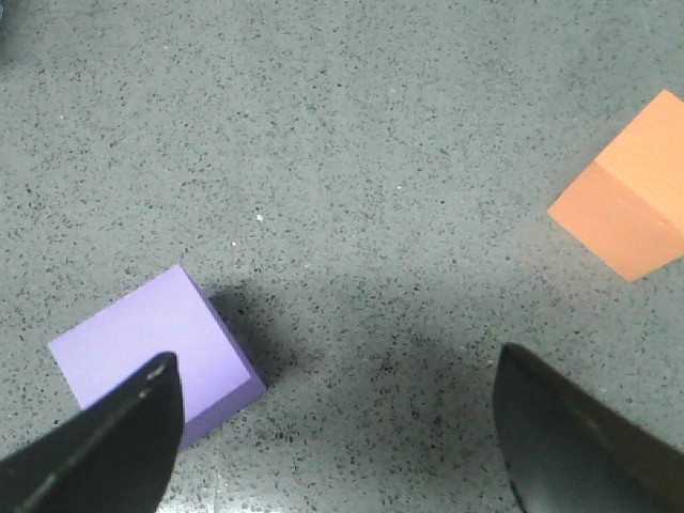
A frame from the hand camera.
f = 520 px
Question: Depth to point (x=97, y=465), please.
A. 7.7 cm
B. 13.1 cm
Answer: A.

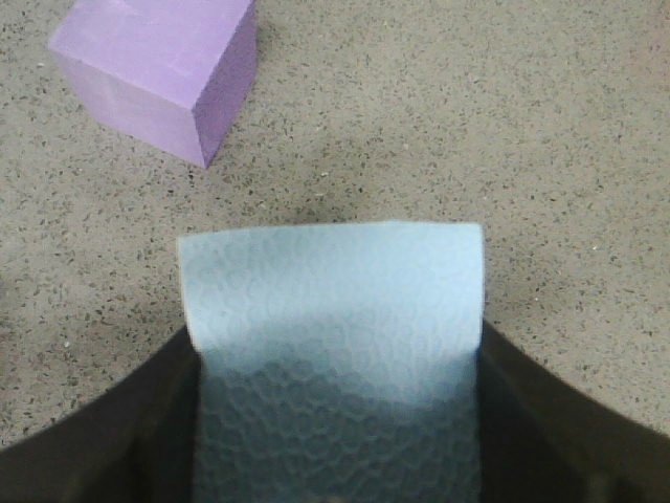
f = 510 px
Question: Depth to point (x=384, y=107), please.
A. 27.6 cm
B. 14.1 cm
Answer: A.

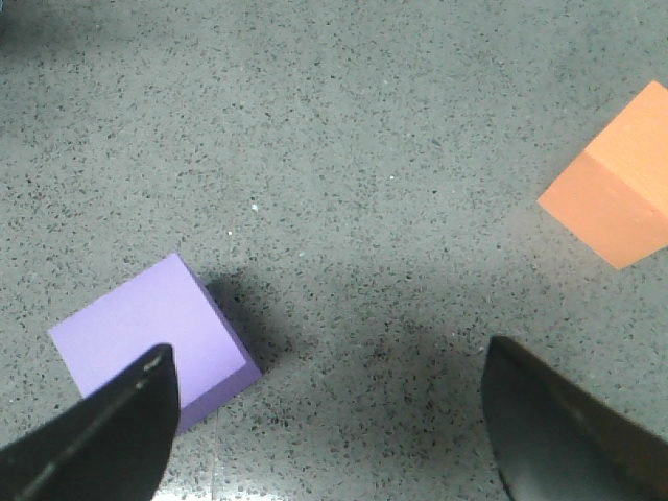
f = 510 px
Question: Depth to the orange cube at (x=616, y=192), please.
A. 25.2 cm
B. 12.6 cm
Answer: A.

